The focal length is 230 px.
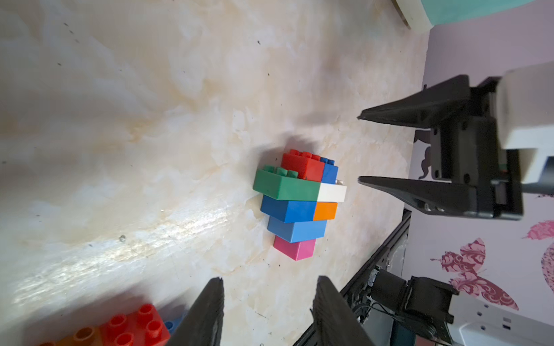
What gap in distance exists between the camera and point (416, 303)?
427 millimetres

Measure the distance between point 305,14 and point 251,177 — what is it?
0.510 ft

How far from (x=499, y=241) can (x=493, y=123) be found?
0.625 m

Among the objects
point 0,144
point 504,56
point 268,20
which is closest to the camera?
point 0,144

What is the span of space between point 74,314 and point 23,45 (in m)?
0.129

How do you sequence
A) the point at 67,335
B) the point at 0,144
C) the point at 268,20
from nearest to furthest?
1. the point at 0,144
2. the point at 67,335
3. the point at 268,20

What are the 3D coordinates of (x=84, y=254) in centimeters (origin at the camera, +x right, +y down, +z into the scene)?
(-10.6, 4.2, 12.0)

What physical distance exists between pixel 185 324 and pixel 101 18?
13.5 centimetres

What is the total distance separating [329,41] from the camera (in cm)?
25.1

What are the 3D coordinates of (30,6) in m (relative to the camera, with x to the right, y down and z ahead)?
(-0.105, -0.066, 0.088)

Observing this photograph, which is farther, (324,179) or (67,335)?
(324,179)

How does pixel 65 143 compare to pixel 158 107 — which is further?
pixel 158 107

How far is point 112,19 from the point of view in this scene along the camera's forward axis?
108mm

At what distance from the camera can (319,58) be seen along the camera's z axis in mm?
244

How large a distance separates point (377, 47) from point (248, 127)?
0.906 ft

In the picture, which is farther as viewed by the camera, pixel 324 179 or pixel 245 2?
pixel 324 179

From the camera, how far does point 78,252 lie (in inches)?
4.63

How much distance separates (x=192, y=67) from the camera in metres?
0.143

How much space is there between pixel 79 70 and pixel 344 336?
151mm

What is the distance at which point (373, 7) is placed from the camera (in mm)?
313

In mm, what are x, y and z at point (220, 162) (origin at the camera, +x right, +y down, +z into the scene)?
(-45, -8, 174)

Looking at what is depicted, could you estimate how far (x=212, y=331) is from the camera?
8.0 centimetres

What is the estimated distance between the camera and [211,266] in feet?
0.614
